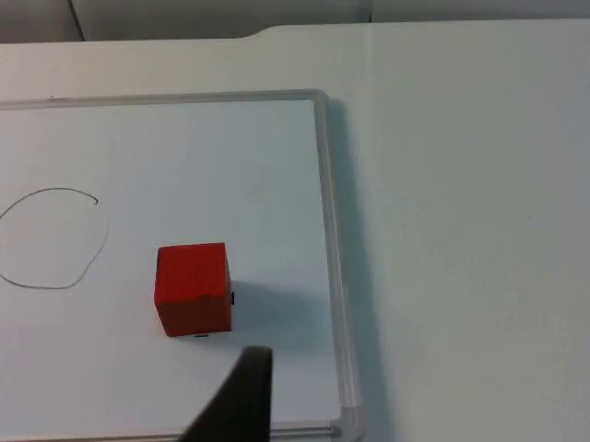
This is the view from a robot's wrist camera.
Q: How wide does the red cube measure in cm? A rough figure will do.
A: 5 cm
Q: From the camera's point of view, is the hand-drawn black circle or the red cube farther away?
A: the hand-drawn black circle
Q: distance between the hand-drawn black circle at (51,240) and the red cube at (194,289) in cm? A rough figure will do.
A: 18 cm
